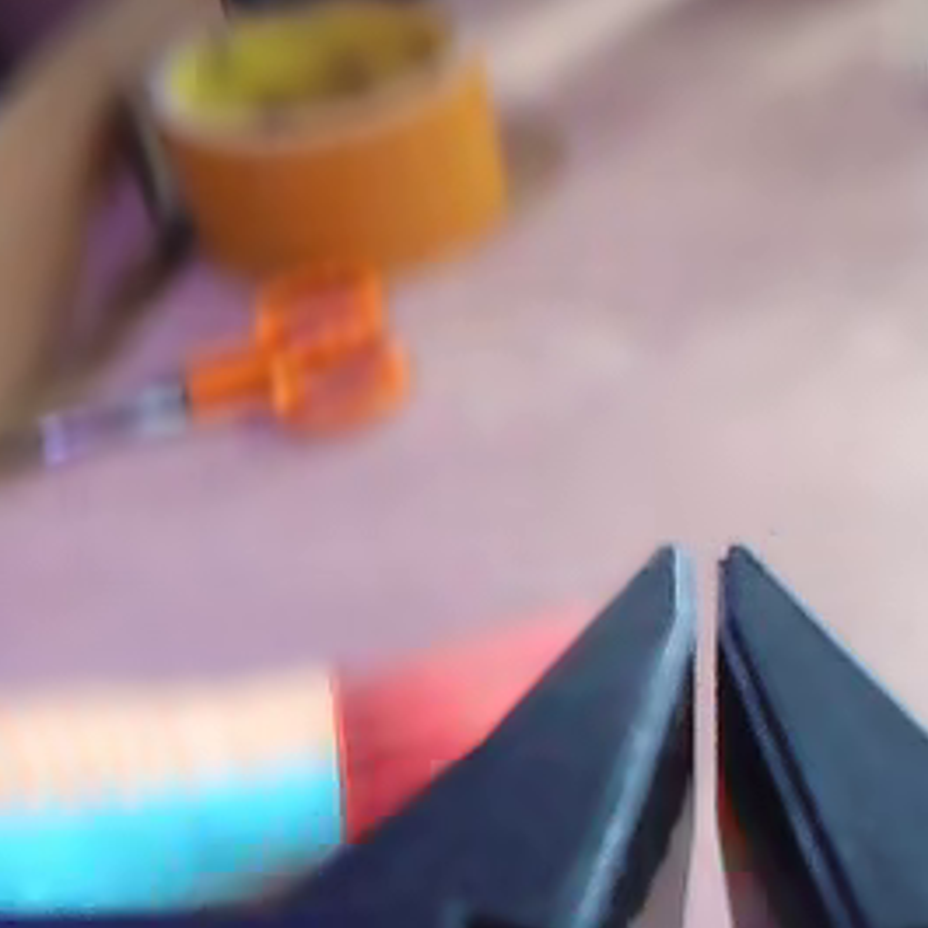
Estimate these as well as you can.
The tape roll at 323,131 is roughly 3.3 inches across.
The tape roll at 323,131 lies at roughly 15.5 inches from the camera.
